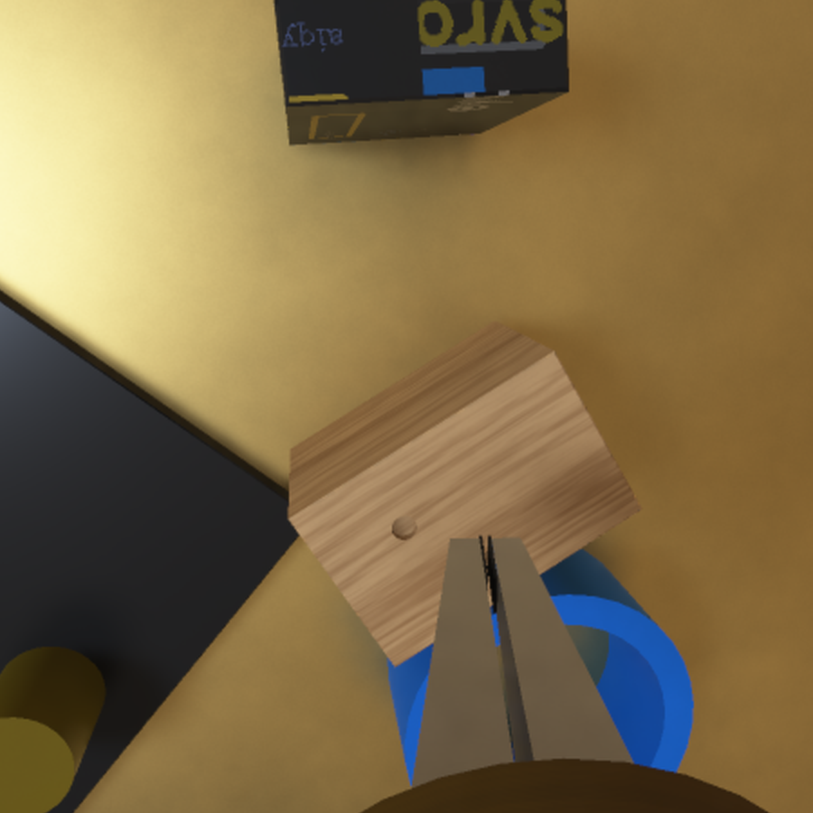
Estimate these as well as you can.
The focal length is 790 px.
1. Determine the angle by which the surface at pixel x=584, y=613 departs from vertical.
90°
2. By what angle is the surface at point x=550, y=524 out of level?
0°
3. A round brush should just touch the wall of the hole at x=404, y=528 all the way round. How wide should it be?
0.7 centimetres
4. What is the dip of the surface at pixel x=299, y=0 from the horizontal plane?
0°
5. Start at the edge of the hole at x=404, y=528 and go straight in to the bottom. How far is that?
0.3 centimetres
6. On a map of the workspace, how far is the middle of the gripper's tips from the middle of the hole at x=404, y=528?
2.0 centimetres
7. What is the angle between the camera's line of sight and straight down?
15°
